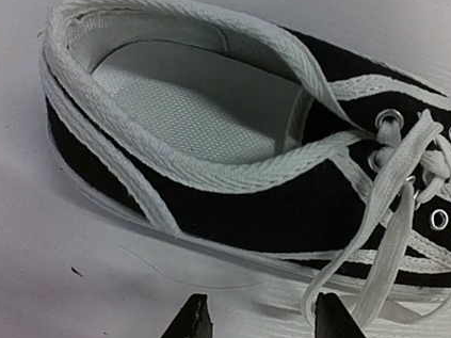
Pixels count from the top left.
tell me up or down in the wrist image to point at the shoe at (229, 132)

Per the wrist feed, pointing the jaws at the shoe at (229, 132) needs a move up.

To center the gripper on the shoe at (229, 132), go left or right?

With the gripper as reference, the shoe at (229, 132) sits to the left.

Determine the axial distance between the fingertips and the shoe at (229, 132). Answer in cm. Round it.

To be level with the shoe at (229, 132), the gripper must still advance 5 centimetres.

